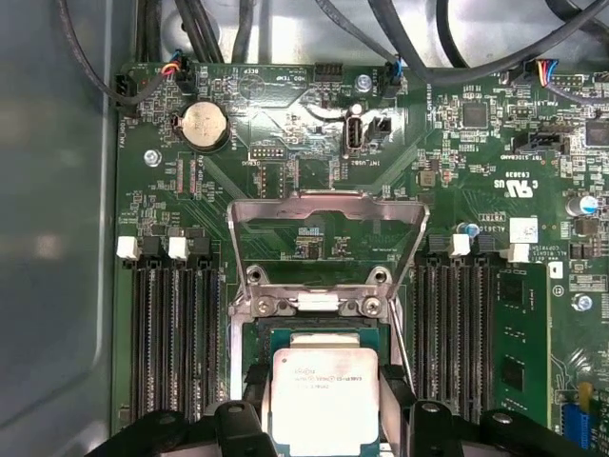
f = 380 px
The camera depth at the spot at pixel (221, 92) is 0.17 m.
Measured from the camera, the spot at pixel (360, 387) is 0.15 m away.
Depth comparison of the spot at pixel (510, 253) and the spot at pixel (361, 44): the farther is the spot at pixel (361, 44).
The spot at pixel (294, 329) appears at a camera distance of 0.16 m.
